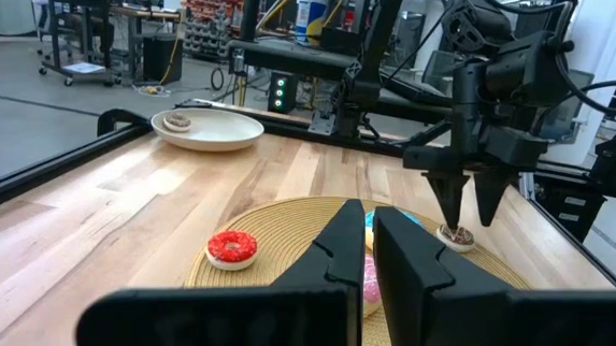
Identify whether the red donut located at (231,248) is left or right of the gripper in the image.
left
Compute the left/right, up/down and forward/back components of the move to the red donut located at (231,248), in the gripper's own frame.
115 mm to the left, 141 mm down, 184 mm forward
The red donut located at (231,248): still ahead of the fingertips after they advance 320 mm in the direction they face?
no
